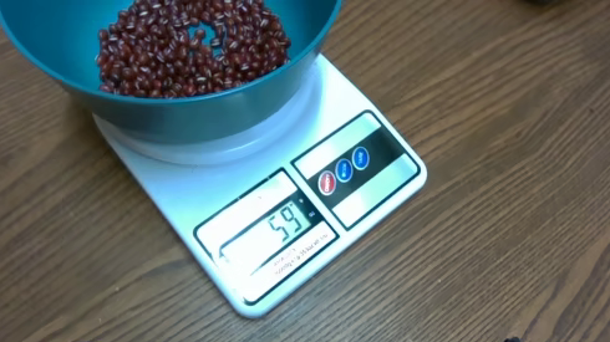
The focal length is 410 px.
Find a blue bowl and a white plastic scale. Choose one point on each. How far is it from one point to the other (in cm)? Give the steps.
Blue bowl: at (50, 26), depth ≈ 21.0 cm
White plastic scale: at (269, 209), depth ≈ 24.0 cm
Offset across the image ≈ 14.7 cm
Depth offset = 24.0 − 21.0 = 3.0 cm
Straight-line distance = √(offset across the image² + depth offset²) = √(14.7² + 3.0²) = 15.0 cm
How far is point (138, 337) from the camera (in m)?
0.228
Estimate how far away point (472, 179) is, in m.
0.280
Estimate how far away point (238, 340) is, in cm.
23.2
